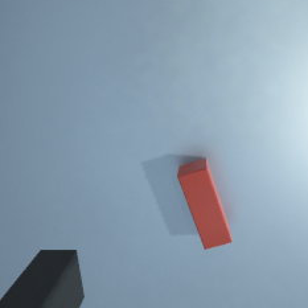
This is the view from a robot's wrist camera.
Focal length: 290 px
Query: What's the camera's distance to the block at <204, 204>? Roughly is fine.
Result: 11 inches
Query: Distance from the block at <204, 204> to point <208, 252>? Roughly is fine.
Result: 3 inches
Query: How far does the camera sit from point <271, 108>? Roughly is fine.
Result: 11 inches
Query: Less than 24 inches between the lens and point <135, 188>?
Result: yes
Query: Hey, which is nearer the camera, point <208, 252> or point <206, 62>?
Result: point <206, 62>
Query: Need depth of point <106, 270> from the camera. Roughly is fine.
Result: 14 inches
